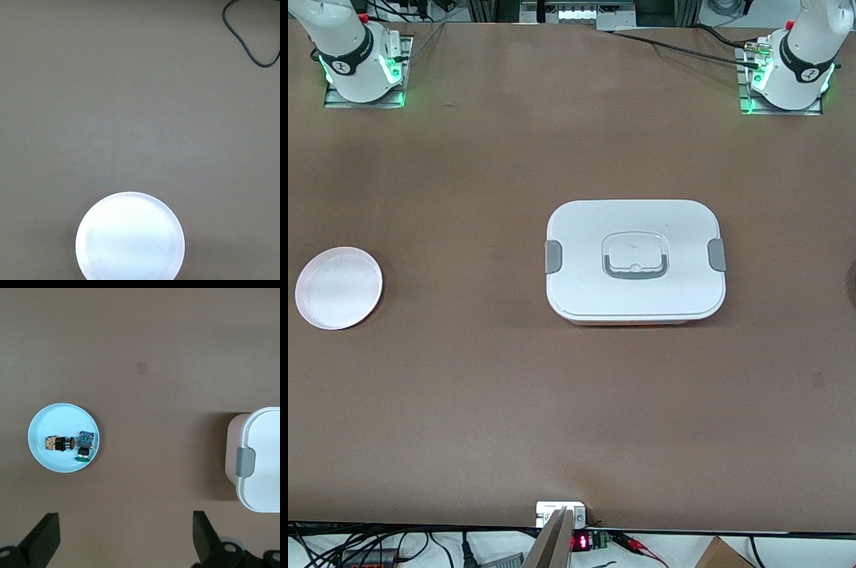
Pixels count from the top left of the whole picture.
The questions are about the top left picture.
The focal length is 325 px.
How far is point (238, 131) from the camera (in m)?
0.559
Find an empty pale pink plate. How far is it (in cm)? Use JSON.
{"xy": [129, 245], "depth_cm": 55.6}
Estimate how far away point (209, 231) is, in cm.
56.1
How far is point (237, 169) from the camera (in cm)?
55.9
